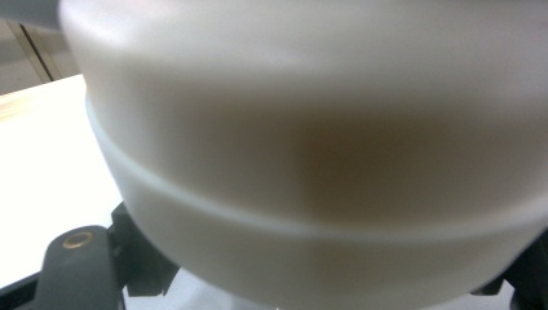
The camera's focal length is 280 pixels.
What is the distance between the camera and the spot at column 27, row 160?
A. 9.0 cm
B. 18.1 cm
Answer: B
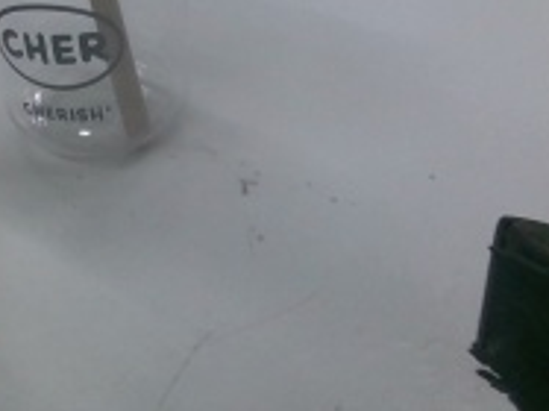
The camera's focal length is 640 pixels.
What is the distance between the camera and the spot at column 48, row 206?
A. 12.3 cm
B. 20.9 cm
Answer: B
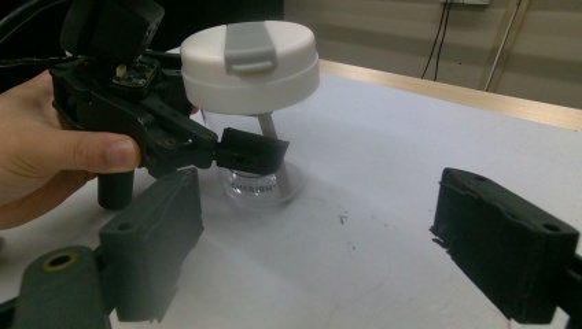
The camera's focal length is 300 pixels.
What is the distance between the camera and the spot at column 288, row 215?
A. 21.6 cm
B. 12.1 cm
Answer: A
